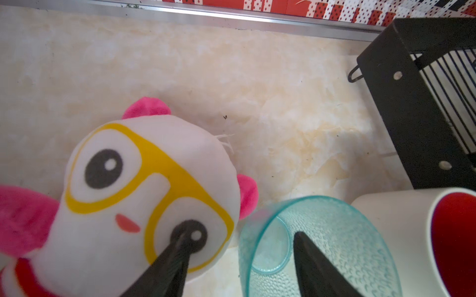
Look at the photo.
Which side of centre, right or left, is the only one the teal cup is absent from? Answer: Left.
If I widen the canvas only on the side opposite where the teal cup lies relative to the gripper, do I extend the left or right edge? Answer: Left.
